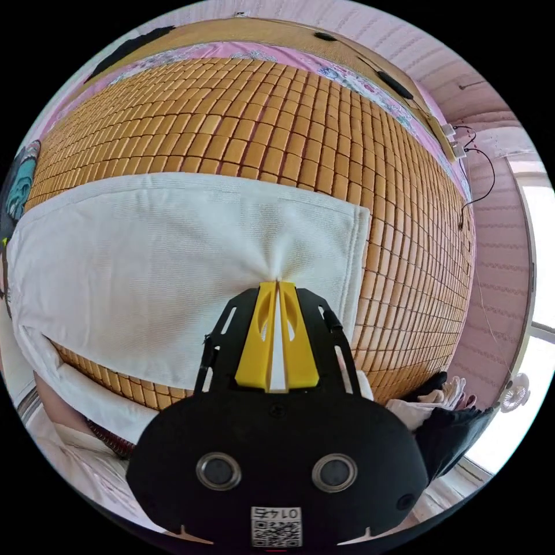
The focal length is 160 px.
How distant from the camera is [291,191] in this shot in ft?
0.492

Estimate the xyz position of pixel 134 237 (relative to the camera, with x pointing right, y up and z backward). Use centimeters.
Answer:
(-14.1, 4.5, -11.8)

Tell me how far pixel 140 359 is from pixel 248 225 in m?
0.193

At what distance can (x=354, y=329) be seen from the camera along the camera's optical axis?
0.197 metres

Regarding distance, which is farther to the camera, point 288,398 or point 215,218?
point 215,218

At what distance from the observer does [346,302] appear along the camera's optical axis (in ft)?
0.600

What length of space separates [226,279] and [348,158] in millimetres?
212

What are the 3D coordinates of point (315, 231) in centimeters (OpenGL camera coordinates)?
(3.8, 5.3, -16.1)

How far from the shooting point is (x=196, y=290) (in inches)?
5.64

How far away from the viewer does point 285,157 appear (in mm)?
146

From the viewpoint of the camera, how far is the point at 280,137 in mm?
139

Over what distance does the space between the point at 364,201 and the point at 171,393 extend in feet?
1.114

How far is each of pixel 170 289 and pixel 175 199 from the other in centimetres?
8.5

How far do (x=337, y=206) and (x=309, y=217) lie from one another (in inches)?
1.57

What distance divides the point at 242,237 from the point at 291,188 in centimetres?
7.1

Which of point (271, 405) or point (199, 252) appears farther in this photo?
point (199, 252)

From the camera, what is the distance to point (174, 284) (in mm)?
136

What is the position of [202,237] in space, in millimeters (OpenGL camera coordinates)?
(-70, 42, -136)

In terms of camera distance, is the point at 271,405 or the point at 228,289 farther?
the point at 228,289

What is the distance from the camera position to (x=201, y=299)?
0.477 feet

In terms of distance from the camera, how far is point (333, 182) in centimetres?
16.4
